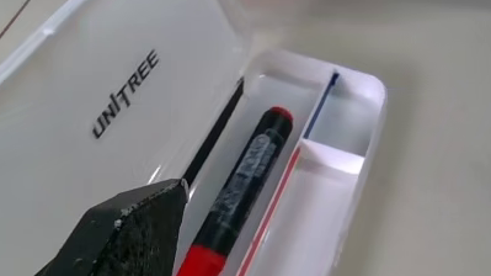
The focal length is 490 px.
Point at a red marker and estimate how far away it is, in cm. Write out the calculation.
Pixel: (228, 213)
Edges: (211, 208), (244, 225)
Apparent size = √((244 - 211)² + (225 - 208)²) = 37 px
Actual size ≈ 1.7 cm
Distance = focal length × actual size / apparent size = 490 × 1.7 / 37 = 22.5 cm
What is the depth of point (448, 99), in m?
0.308
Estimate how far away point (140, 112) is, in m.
0.227
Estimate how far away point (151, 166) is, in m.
0.234
